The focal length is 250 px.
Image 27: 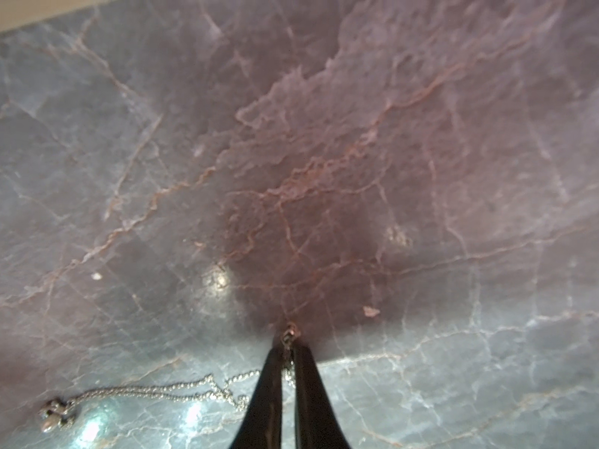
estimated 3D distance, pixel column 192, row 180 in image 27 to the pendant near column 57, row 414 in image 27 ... 12 cm.
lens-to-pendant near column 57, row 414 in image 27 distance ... 11 cm.
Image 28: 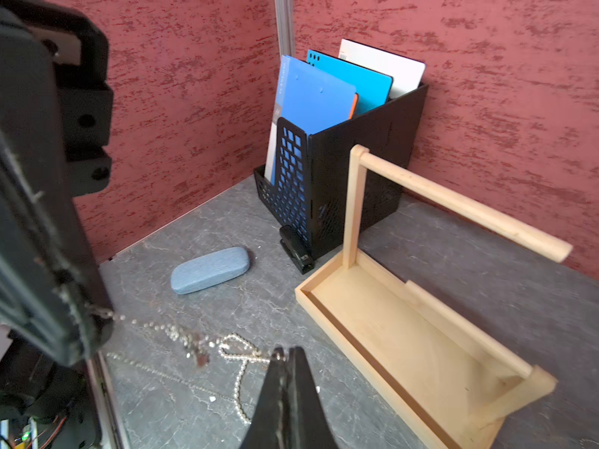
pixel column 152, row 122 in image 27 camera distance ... 7 cm.
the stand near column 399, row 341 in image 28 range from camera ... 42 cm.
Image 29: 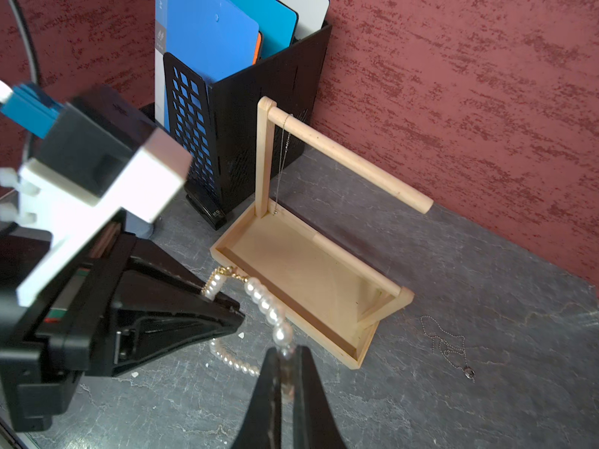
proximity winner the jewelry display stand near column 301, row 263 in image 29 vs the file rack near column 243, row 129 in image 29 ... The file rack.
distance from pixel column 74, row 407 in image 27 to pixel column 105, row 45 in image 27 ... 13 cm.
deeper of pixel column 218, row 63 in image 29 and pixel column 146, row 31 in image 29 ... Pixel column 146, row 31 in image 29.
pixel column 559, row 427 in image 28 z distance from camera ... 35 cm.
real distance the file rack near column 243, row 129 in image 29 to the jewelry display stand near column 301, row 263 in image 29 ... 25 cm.
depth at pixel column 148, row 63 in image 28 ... 52 cm.
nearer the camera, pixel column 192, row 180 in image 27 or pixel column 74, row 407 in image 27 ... Pixel column 192, row 180 in image 27.
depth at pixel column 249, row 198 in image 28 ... 70 cm.
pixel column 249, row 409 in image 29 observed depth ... 7 cm.
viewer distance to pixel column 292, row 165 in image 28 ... 42 cm.
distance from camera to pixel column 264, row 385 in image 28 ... 7 cm.
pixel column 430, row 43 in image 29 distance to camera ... 43 cm.
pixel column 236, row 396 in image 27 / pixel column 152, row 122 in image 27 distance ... 10 cm.
